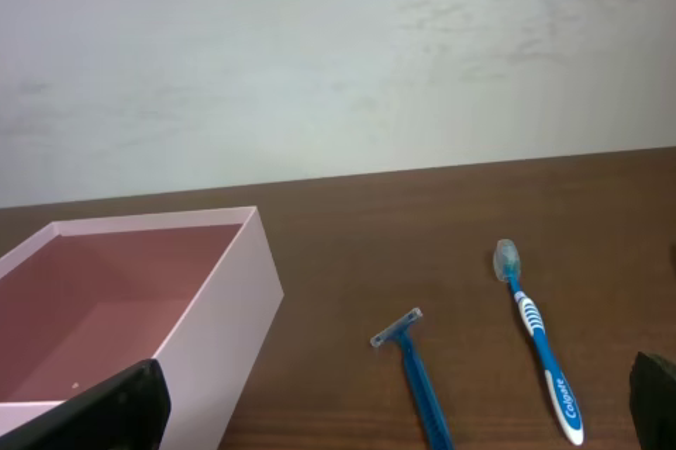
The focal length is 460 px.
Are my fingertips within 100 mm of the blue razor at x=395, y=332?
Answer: no
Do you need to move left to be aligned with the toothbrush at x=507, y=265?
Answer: no
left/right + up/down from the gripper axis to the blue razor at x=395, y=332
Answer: right: 5 mm, down: 153 mm
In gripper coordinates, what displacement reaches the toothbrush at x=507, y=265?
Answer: right: 101 mm, down: 126 mm, forward: 262 mm
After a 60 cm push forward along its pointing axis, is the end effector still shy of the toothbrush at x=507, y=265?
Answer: no
